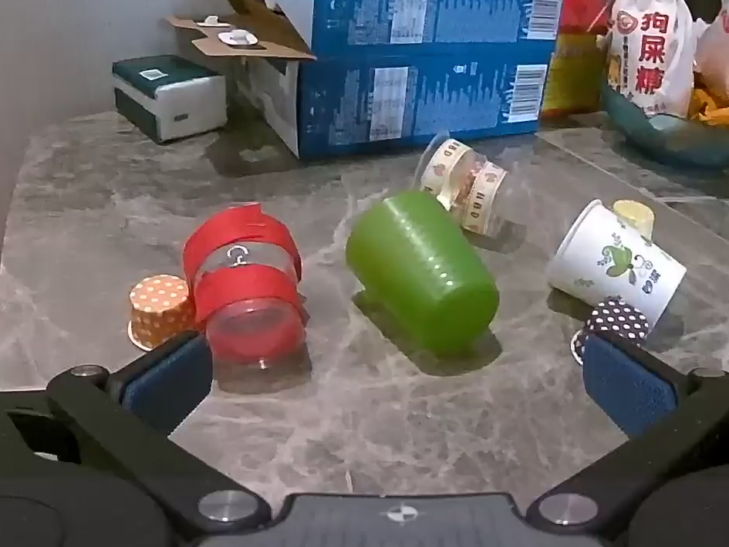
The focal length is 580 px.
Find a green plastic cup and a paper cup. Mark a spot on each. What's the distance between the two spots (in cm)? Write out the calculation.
Green plastic cup: pixel (406, 250), depth ≈ 32.4 cm
Paper cup: pixel (604, 257), depth ≈ 34.7 cm
Gap across the image ≈ 12.6 cm
Depth gap = 34.7 − 32.4 = 2.3 cm
Straight-line distance = √(gap across the image² + depth gap²) = √(12.6² + 2.3²) = 12.8 cm
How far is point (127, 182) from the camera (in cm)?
48.2
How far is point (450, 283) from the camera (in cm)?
30.7
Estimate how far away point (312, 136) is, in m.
0.54
